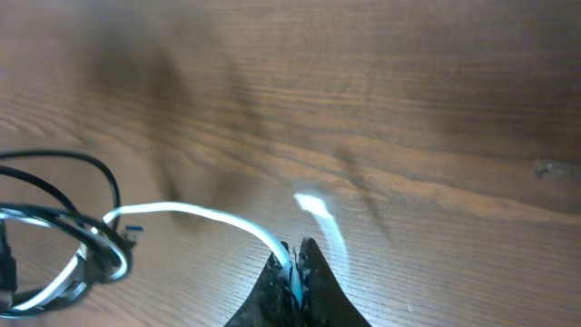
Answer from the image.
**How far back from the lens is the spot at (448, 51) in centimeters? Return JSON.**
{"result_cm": 24.6}

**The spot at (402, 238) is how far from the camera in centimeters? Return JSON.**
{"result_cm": 23.8}

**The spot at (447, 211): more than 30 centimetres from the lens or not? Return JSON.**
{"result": false}

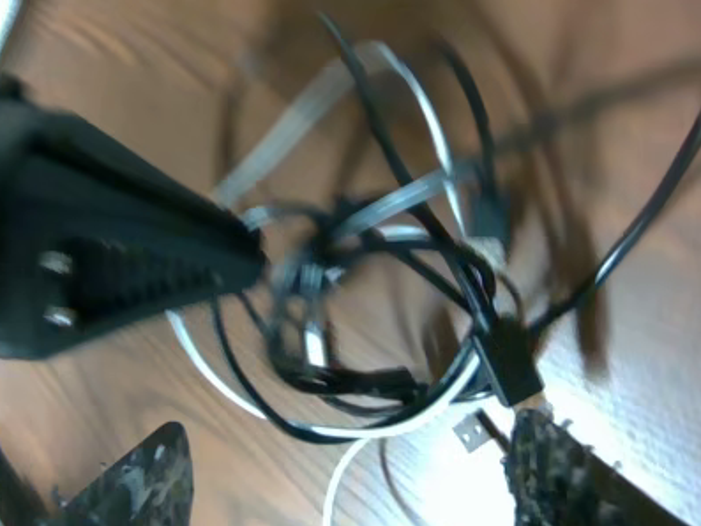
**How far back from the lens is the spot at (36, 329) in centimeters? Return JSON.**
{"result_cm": 16.8}

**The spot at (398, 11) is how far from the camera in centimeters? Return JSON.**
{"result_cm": 25.2}

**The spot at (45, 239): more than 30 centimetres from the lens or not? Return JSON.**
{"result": false}

